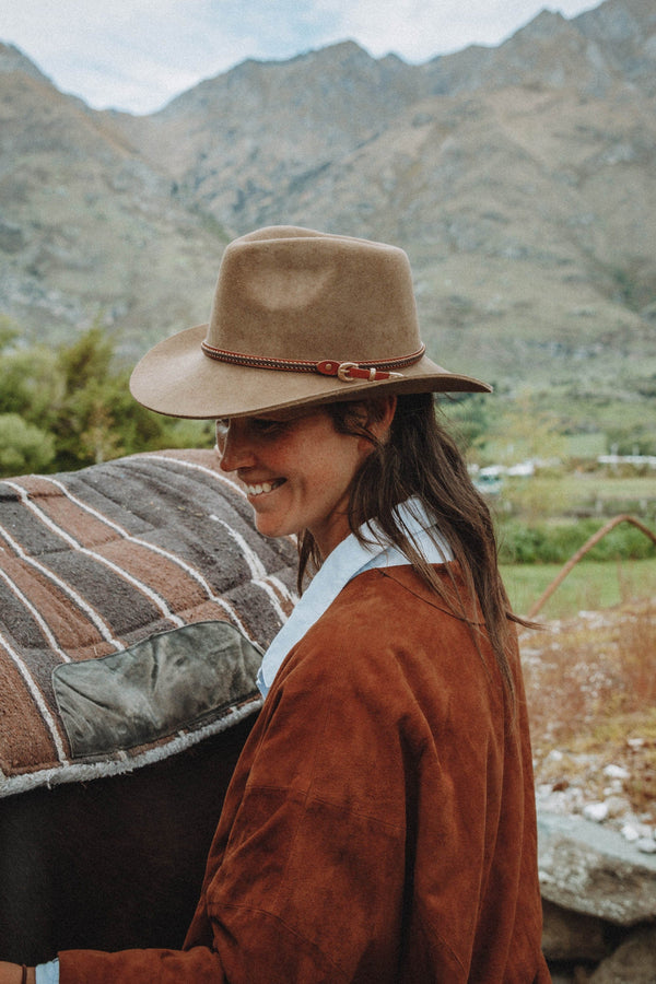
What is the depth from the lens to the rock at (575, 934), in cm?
235.4
